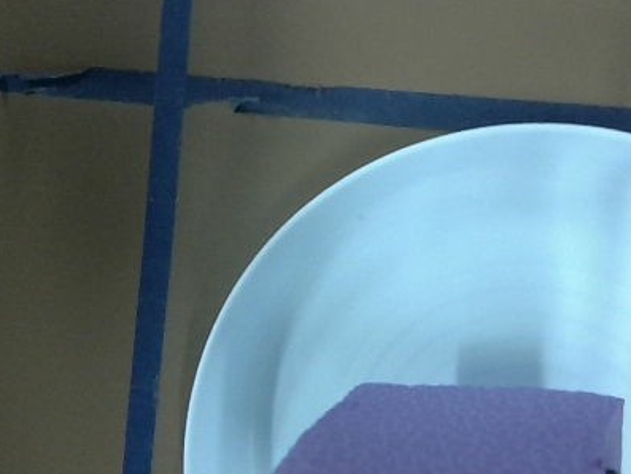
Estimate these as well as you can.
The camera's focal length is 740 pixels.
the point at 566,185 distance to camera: 7.5 inches.
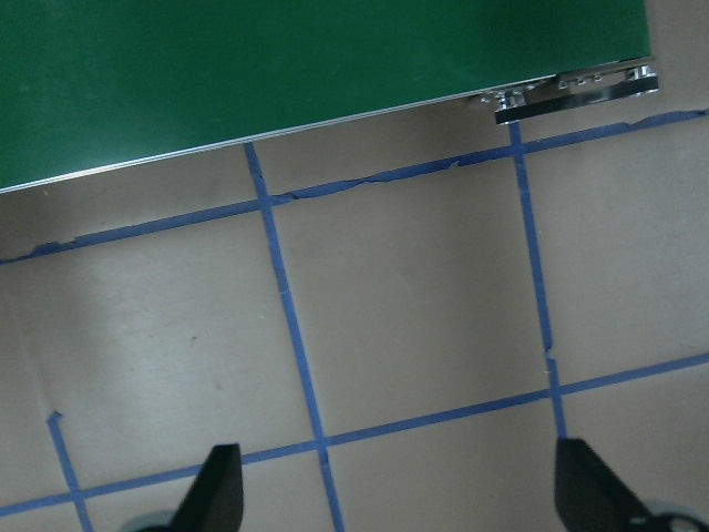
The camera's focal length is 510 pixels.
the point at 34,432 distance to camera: 19.3 inches.
